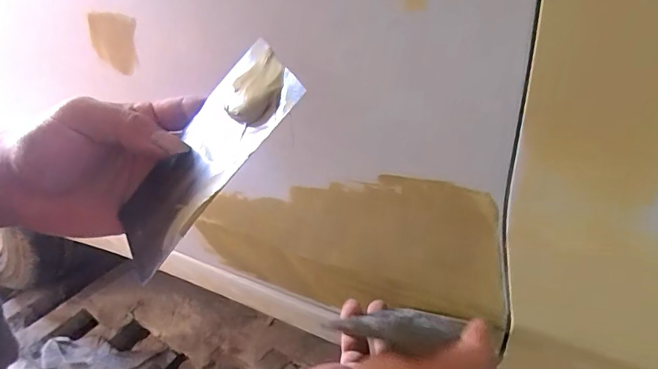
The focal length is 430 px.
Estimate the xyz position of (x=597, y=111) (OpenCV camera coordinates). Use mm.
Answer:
(208, -56, 334)

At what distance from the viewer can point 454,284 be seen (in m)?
0.319

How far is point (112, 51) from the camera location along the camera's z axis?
39.9 centimetres

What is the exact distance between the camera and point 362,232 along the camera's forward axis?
34.8cm

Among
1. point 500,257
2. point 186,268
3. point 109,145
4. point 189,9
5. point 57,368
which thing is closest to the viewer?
point 109,145

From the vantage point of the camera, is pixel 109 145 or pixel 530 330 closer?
pixel 109 145

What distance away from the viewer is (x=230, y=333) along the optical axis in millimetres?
812

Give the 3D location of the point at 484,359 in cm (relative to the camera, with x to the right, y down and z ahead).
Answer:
(8.6, 9.7, 23.8)

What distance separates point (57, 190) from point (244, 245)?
0.694 feet

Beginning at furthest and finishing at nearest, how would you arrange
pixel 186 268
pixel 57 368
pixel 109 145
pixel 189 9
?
pixel 57 368 → pixel 186 268 → pixel 189 9 → pixel 109 145

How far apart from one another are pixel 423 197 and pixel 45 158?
0.774 ft

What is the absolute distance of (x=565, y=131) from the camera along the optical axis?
1.147 feet

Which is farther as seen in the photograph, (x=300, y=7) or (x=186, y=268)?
(x=186, y=268)

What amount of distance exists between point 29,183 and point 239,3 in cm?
20.6

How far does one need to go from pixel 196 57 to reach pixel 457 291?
0.328m

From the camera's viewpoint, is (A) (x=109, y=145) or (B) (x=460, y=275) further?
(B) (x=460, y=275)

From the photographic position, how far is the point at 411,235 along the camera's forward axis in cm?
32.6

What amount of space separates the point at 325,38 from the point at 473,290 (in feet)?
0.713

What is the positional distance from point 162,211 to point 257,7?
0.190m

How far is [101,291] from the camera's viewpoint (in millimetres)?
963

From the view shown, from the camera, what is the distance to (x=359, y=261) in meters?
0.358

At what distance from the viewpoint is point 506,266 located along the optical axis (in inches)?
11.46

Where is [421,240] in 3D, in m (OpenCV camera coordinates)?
(0.069, 0.042, 0.323)
